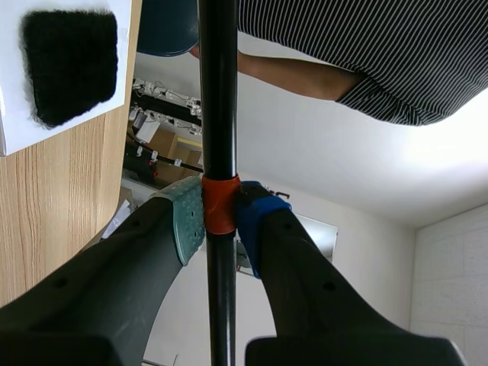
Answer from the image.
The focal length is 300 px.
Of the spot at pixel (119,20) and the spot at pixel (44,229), the spot at pixel (119,20) is higher.
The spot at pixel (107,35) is 90 millimetres above the table.
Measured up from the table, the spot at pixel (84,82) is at 91 millimetres.
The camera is 245 millimetres above the table.
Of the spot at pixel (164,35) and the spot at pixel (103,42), the spot at pixel (164,35) is lower.
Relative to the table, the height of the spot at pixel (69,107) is 92 millimetres.
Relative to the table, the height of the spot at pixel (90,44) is 91 millimetres.
